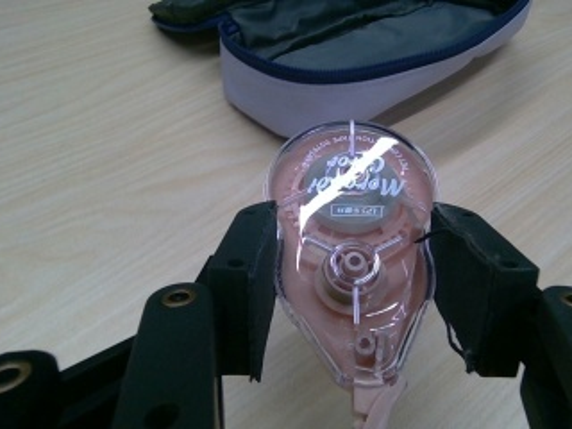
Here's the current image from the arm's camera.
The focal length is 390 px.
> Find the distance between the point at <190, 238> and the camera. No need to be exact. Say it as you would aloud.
one hundred eighty-three millimetres
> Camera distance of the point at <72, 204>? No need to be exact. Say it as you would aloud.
two hundred millimetres
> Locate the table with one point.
<77, 134>
